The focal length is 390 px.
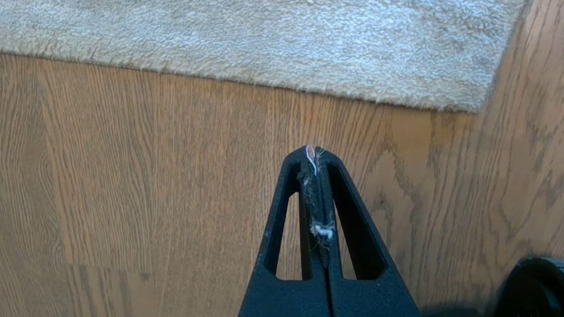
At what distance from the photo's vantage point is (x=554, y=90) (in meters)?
0.43

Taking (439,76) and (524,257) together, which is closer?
(439,76)

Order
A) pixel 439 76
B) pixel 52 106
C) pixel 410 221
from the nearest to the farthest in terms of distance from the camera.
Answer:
pixel 439 76
pixel 52 106
pixel 410 221

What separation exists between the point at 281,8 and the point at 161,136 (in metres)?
0.20

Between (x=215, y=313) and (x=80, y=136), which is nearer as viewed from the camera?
(x=80, y=136)

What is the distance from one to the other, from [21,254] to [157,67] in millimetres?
355

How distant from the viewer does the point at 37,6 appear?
39.9 centimetres

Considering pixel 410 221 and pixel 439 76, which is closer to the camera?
pixel 439 76

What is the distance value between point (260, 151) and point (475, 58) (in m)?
0.25

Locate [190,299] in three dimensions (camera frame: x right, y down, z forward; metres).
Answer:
(-0.133, 0.207, 0.552)

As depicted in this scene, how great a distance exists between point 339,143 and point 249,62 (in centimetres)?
13.9

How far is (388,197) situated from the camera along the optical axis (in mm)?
483

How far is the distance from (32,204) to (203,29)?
0.33m

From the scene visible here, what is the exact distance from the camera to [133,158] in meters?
0.47

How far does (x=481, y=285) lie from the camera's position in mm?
530

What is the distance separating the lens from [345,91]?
16.15 inches

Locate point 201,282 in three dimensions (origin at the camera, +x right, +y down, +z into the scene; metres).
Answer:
(-0.114, 0.177, 0.540)

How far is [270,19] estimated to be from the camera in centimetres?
39.8

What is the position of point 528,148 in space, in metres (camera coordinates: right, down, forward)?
(0.287, -0.011, 0.454)

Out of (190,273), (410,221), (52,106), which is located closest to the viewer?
(52,106)

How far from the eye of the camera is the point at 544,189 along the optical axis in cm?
47.3

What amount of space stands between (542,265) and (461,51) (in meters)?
0.28

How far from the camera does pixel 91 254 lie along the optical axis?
0.53 metres
